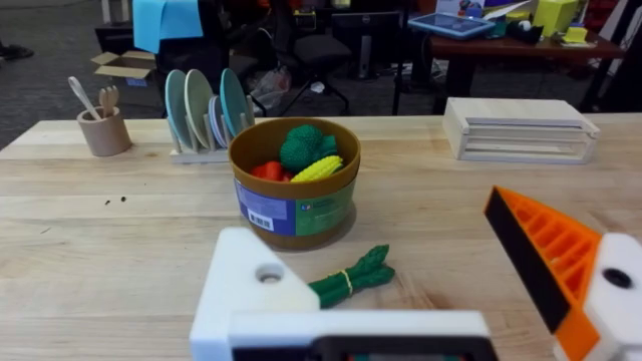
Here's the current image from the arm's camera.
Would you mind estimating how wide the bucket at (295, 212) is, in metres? 0.12 metres wide.
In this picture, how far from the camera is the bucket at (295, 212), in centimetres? Depth: 35 centimetres.
